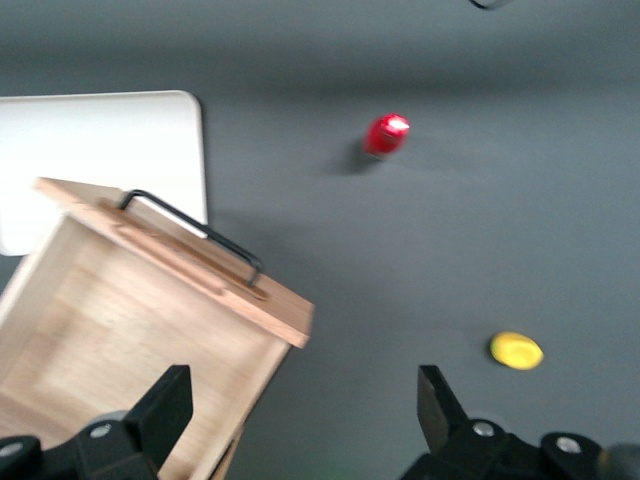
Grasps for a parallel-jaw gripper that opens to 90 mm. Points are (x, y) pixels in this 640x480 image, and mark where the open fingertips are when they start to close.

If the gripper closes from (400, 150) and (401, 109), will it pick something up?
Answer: Yes

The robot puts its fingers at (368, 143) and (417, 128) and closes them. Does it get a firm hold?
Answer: Yes

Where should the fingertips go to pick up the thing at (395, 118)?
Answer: [[384, 99], [395, 159]]

